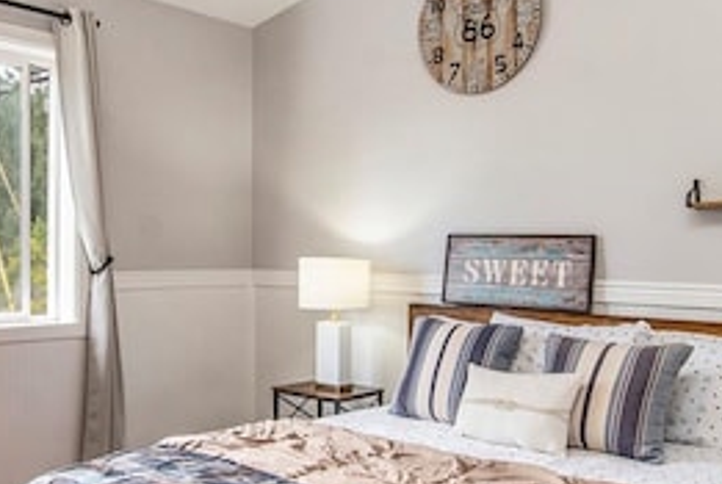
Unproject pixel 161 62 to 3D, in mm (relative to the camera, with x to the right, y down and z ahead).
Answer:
(-1055, -938, 4247)

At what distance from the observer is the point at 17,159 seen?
3703mm

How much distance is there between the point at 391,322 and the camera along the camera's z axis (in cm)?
421

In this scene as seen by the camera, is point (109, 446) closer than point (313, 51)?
Yes

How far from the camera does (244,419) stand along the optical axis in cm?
473

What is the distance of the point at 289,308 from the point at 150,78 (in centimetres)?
146

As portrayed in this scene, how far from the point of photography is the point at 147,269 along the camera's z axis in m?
4.17

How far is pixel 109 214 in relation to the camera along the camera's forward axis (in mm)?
3991

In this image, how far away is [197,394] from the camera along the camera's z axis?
445 cm

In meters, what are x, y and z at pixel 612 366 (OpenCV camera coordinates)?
(0.85, 0.43, 2.96)

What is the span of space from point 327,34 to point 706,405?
259cm

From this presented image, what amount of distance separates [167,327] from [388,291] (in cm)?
118

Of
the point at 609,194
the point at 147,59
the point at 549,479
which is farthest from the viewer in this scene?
the point at 147,59

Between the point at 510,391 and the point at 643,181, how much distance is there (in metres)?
1.10

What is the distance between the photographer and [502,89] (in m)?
3.82

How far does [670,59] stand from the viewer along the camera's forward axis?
3.40m

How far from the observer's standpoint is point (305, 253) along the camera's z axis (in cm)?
455

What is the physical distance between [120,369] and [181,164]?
1.15 metres

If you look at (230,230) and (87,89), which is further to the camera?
(230,230)

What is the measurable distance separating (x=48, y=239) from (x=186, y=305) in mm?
862

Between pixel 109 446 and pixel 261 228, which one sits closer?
pixel 109 446

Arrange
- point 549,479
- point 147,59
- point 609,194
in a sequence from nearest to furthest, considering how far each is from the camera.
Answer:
point 549,479 → point 609,194 → point 147,59

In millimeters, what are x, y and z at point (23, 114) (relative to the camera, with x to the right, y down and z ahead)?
(-1585, -594, 3721)
